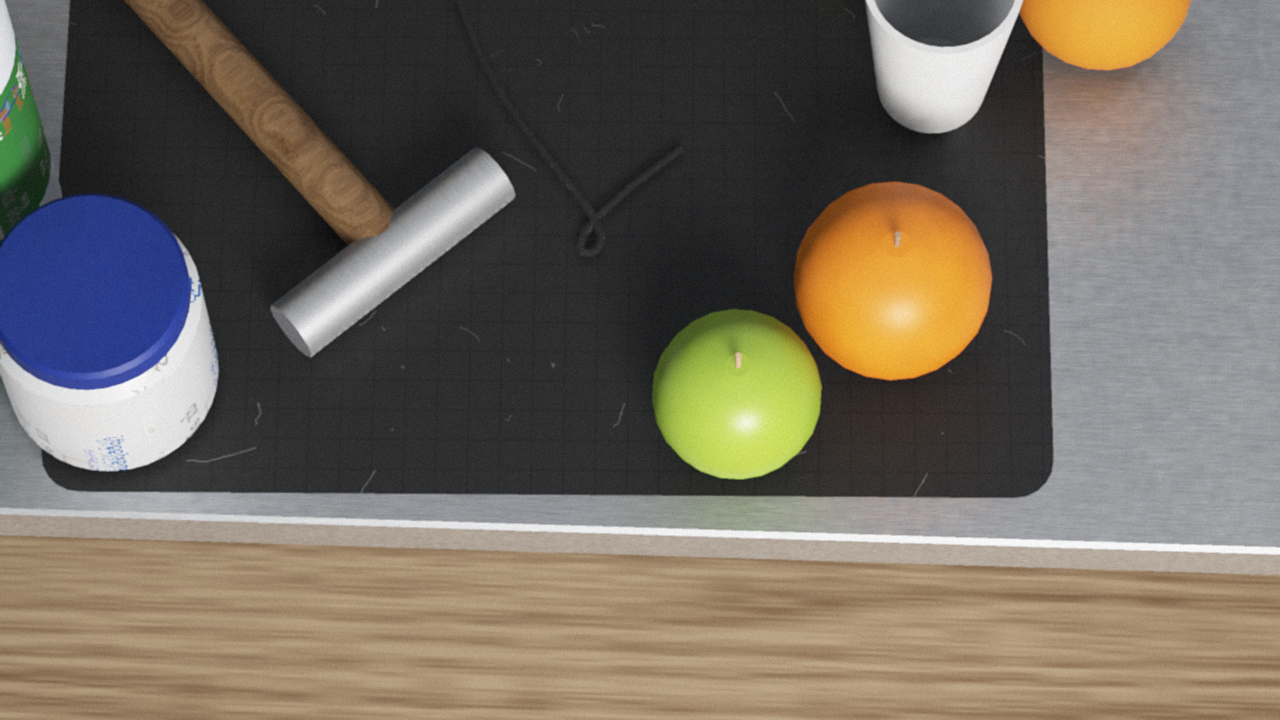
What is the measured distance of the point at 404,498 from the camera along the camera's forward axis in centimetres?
186.1

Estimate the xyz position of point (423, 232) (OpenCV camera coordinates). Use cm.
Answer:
(-9.0, -5.3, 187.8)

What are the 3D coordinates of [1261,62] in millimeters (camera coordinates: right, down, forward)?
(265, -127, 1934)

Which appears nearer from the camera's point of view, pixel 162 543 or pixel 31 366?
pixel 31 366

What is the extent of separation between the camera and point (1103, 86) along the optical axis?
1.930 meters

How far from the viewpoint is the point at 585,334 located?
1.888m

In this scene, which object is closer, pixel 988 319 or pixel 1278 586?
pixel 988 319

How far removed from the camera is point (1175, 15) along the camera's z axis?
6.203 feet

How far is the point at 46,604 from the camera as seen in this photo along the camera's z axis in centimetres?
252.5

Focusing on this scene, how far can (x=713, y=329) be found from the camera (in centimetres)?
182.5

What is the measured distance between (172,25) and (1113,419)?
0.429 meters

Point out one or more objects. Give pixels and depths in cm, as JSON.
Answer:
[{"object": "hammer", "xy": [329, 182], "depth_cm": 188.7}]

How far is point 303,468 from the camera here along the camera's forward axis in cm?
186.6

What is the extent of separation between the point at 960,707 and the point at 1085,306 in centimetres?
64.4

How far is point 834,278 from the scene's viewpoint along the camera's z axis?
1.825 m

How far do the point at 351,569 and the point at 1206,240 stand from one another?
2.504 feet

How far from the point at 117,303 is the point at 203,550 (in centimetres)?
76.2
